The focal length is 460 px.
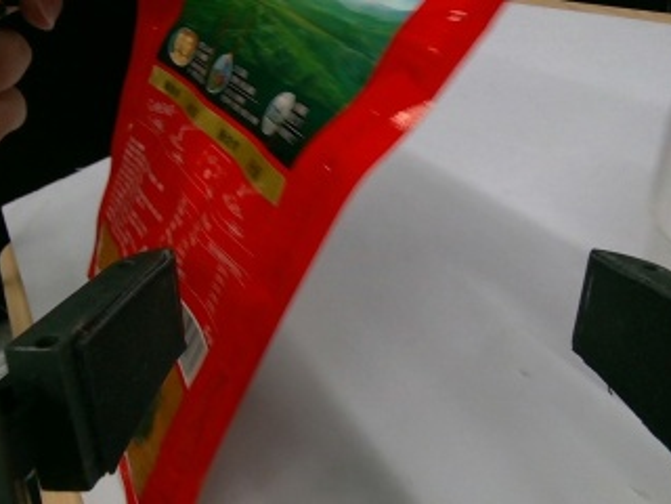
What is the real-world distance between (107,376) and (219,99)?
9.8cm

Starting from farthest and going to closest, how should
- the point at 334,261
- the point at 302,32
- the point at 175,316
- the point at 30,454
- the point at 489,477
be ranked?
the point at 334,261, the point at 489,477, the point at 302,32, the point at 175,316, the point at 30,454

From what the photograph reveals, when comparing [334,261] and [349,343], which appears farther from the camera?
[334,261]

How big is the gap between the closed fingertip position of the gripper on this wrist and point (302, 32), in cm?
6.9

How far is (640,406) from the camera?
3.17 inches

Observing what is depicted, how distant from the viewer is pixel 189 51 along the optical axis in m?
0.15

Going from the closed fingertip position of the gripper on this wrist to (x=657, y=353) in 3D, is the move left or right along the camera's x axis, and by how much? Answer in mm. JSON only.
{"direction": "right", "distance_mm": 45}

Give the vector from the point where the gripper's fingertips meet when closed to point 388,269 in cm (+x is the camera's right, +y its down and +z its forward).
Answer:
(1.8, 0.3, 11.8)

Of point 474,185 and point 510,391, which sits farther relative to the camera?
point 474,185

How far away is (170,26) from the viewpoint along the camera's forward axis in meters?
0.16

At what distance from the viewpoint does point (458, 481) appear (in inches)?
6.08

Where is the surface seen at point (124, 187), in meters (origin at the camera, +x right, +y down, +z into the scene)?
(-0.081, -0.025, 0.176)

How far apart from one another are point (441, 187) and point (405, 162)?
37mm

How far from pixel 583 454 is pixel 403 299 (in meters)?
0.09

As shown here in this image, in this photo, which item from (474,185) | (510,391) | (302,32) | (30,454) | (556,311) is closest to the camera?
(30,454)

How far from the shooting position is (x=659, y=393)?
0.251 feet

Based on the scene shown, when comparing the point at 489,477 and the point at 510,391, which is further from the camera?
the point at 510,391

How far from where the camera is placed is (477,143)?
0.30 m

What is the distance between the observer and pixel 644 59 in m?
0.33

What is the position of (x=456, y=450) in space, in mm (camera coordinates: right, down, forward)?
(43, 71, 162)

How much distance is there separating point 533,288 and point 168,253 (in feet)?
0.55

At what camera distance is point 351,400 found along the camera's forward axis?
0.18 m

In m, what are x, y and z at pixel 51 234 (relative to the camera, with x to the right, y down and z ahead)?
(-0.195, -0.012, 0.312)

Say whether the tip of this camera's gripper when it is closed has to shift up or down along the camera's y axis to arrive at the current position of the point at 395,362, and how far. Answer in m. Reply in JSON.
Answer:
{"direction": "down", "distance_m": 0.040}

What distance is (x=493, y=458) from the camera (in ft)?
0.52

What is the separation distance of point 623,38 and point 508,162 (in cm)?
19.4

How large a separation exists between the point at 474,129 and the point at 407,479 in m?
0.23
